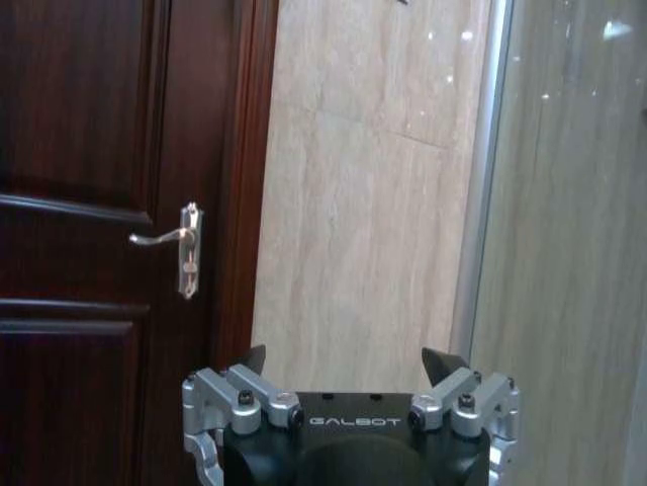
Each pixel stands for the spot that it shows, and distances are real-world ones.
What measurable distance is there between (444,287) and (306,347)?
0.367 meters

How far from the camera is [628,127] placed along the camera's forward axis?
3.399 feet

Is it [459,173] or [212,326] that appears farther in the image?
[459,173]

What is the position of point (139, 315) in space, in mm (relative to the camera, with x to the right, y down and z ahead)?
(-396, 107, 685)

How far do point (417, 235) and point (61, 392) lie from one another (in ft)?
2.592

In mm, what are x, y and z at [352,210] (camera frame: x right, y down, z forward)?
(52, -61, 721)

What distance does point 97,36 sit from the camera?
621 millimetres

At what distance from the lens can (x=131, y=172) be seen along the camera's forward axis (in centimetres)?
65.9

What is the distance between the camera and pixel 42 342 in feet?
2.072

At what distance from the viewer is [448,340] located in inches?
33.30

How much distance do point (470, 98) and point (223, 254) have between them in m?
0.642

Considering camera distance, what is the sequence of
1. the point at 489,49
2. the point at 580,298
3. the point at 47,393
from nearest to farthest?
the point at 47,393 < the point at 489,49 < the point at 580,298

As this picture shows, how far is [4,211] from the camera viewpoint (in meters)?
0.595

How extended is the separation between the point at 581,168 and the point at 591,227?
150 mm

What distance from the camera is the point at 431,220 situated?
2.608 feet

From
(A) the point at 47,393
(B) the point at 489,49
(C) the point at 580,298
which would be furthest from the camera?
(C) the point at 580,298

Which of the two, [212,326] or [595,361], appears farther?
[595,361]

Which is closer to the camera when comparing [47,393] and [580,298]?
[47,393]

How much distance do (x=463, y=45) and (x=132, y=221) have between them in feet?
2.622

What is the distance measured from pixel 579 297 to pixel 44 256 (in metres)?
1.384

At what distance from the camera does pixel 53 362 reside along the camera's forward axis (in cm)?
64.0

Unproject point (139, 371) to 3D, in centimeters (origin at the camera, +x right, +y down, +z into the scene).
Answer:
(-40.1, 19.7, 69.4)

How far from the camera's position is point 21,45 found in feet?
1.921
